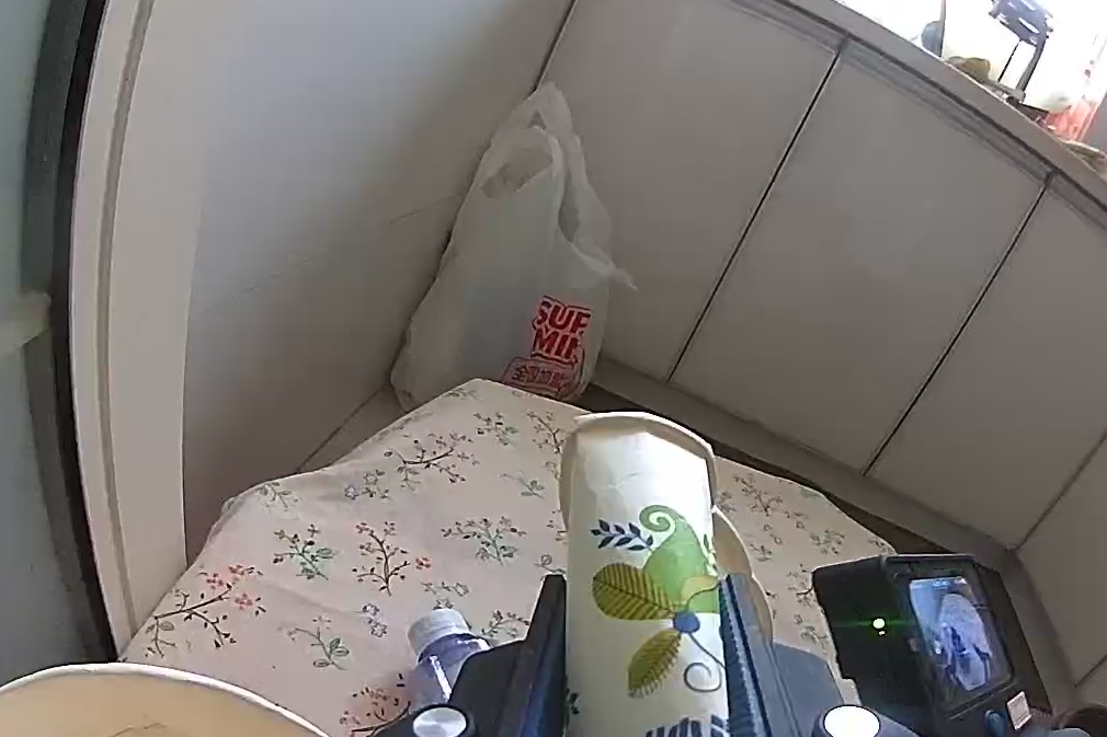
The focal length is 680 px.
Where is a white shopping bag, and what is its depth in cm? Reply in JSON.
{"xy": [515, 298], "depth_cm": 90.4}
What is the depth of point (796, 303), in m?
1.091
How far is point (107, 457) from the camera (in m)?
0.218
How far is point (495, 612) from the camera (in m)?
0.399
